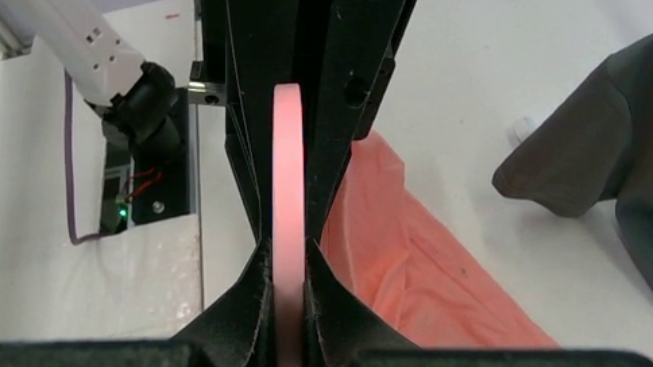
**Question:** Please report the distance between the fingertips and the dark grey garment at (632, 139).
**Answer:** The dark grey garment at (632, 139) is located 37.1 cm from the end effector's fingertips.

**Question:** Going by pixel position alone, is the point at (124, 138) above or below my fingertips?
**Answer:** The point at (124, 138) appears above the fingertips in the picture.

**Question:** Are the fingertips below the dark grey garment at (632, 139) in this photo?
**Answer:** Yes.

